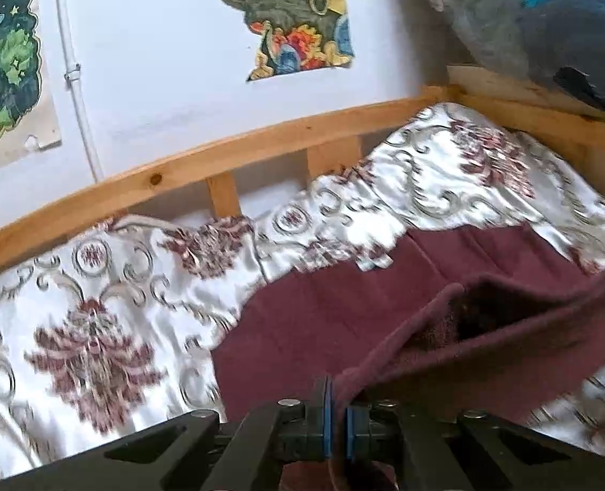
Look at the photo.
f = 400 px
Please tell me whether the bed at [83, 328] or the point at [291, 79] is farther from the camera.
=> the point at [291, 79]
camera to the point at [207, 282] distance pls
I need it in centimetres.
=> about 58.3cm
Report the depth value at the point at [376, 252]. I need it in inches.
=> about 21.6in
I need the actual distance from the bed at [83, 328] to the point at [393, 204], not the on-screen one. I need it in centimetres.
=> about 48.9cm
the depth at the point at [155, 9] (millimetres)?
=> about 577mm
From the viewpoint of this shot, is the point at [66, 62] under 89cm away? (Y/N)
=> Y
